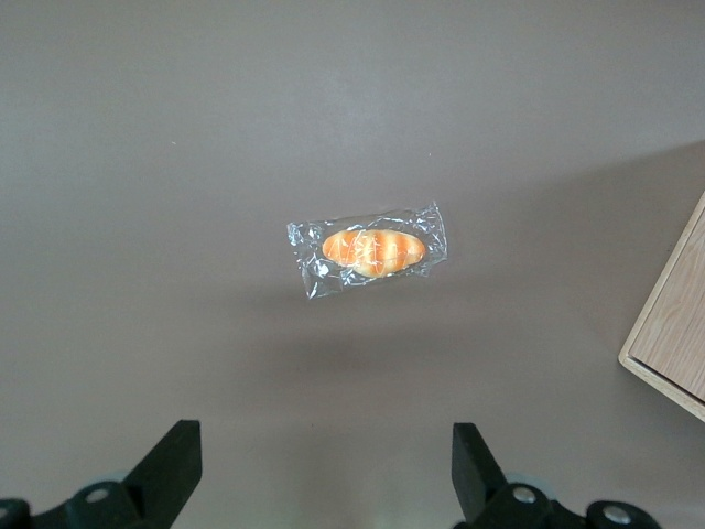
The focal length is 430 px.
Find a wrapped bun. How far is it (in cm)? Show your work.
Pixel: (373, 249)
Edge pixels: (323, 254), (425, 254)
Apparent size = 425 - 323 = 102 px
Physical size ≈ 13.2 cm
Distance from the camera = focal length · physical size / apparent size = 430 · 13.2 / 102 = 55.6 cm
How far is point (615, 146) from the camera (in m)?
0.542
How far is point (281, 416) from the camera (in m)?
0.600
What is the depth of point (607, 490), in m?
0.626
